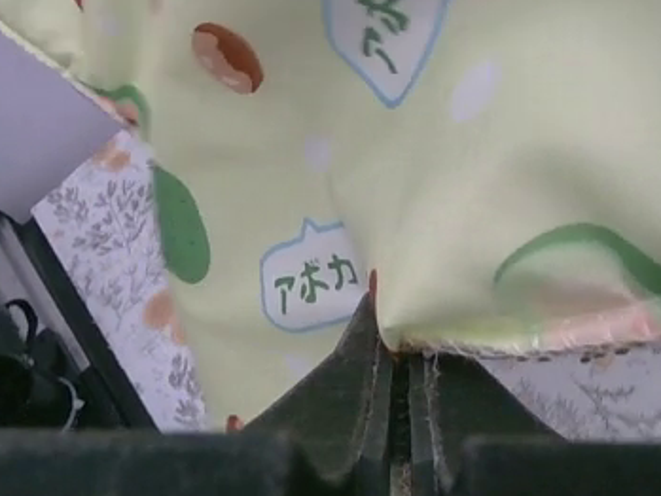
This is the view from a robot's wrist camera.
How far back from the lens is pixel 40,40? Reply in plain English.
The z-distance from the camera to pixel 40,40 is 11.7 inches.
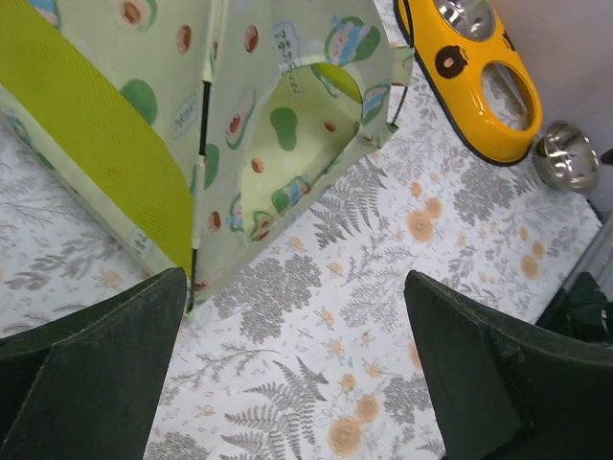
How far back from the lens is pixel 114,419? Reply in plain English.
The z-distance from the camera to pixel 114,419 is 3.7 inches.
